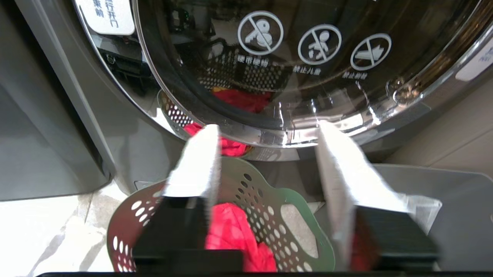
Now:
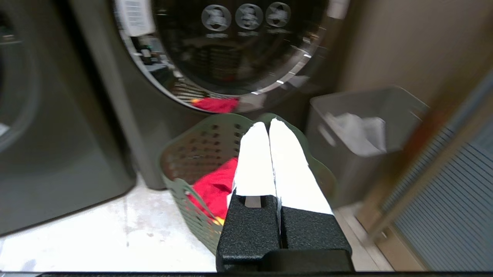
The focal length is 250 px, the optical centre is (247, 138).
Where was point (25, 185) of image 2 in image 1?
out of view
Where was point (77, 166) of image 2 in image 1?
[26, 161]
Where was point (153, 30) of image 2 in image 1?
[134, 33]
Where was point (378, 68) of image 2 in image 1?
[476, 152]
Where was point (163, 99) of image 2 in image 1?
[147, 121]
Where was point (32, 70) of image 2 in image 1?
out of view
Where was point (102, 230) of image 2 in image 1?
[50, 234]
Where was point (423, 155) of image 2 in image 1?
out of view
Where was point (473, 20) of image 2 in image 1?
out of view
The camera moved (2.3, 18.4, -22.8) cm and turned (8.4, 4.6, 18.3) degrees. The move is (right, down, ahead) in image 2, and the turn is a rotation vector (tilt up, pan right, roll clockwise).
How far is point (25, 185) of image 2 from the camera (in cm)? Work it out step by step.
Match in image 1: out of view, so can't triangulate
Depth ~ 63.3 cm
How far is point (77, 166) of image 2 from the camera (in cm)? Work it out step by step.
Match in image 1: (26, 161)
Lens distortion: small
Corrected for the turn = (26, 161) rotated by (-8.4, -4.6, -18.3) degrees = (3, 283)
Shift in y = 283 - 166 = 117 px
Pixels from centre = 283 - 138 = 145 px
Depth = (focal length * move down - pixels from centre * move ahead) / shift = (250 * 18.4 - 145 * (-22.8)) / 117 = (4600 - (-3306)) / 117 = 7906 / 117 = 67.6 cm
